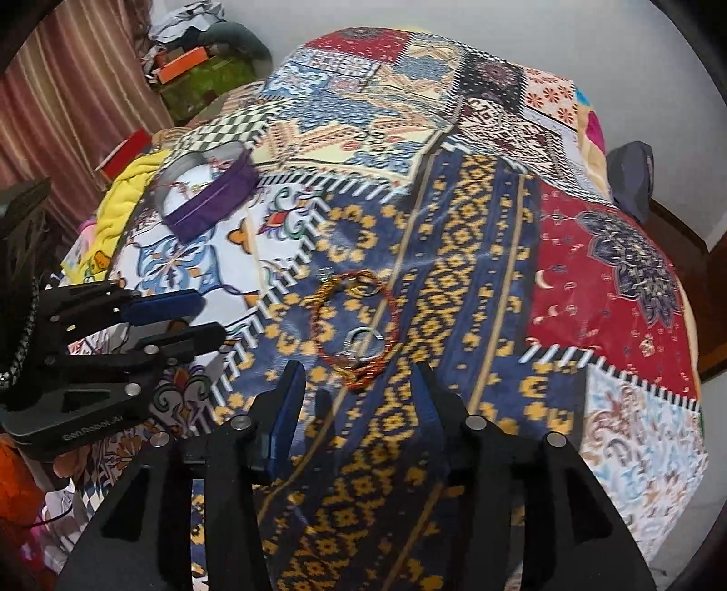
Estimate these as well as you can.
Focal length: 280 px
Looking through the camera, pixel (550, 229) is about fifteen centimetres away.
The range from the camera to pixel (458, 399) is nine centimetres.
The range from the camera to pixel (405, 293) is seventeen centimetres.
Pixel (349, 441) lies at roughly twelve centimetres from the camera.
